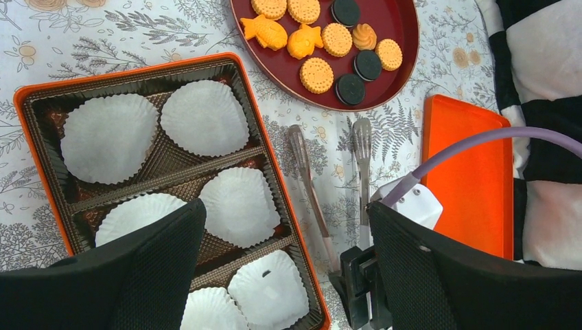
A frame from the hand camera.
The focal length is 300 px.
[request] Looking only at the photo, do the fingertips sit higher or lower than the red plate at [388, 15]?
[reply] Lower.
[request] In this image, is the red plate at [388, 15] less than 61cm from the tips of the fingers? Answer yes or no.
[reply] Yes.
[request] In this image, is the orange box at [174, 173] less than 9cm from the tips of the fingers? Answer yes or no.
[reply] No.
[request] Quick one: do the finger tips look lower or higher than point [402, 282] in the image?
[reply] Higher.
